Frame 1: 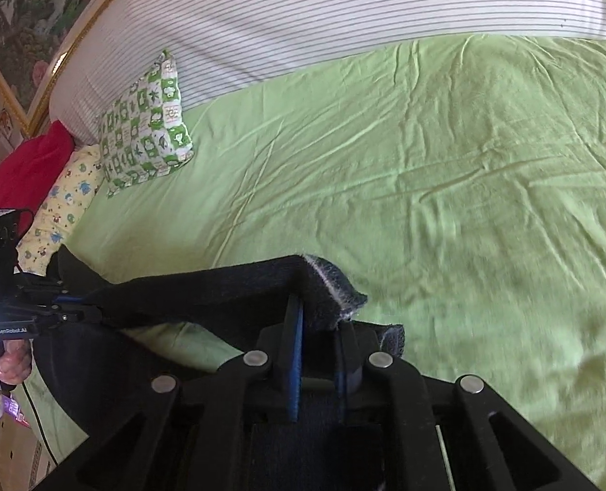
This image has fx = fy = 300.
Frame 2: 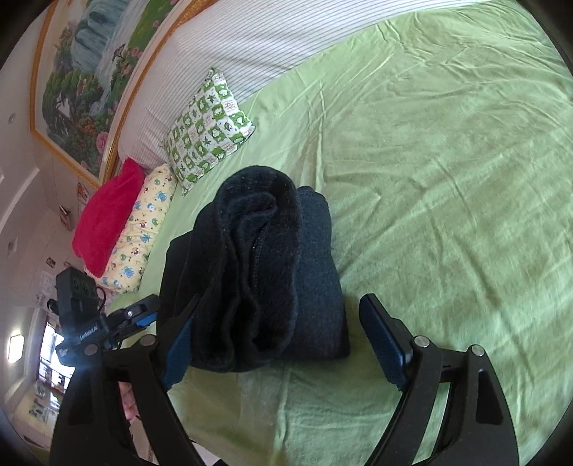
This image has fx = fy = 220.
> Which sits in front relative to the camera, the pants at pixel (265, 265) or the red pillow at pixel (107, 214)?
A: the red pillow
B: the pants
B
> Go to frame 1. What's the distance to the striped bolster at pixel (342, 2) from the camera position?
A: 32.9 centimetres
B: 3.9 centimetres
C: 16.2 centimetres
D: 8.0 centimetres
A
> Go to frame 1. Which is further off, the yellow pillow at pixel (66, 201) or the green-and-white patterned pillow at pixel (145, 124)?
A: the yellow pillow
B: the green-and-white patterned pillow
A
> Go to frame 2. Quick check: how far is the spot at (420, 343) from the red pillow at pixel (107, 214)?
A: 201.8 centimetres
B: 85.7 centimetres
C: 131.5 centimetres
B
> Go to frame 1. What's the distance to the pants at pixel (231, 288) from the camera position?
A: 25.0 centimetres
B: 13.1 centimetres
B
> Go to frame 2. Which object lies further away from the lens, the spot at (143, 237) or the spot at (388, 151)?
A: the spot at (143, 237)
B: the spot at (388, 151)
A
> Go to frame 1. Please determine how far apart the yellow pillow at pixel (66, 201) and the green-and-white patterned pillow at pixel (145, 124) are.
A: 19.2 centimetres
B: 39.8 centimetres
B
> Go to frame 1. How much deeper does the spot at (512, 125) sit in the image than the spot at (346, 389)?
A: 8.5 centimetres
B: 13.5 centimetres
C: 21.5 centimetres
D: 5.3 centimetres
B
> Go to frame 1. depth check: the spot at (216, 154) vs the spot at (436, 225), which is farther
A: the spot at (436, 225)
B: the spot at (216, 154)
B
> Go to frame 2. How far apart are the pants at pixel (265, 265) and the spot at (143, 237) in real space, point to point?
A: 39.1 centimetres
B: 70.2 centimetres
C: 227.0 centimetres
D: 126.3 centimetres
B
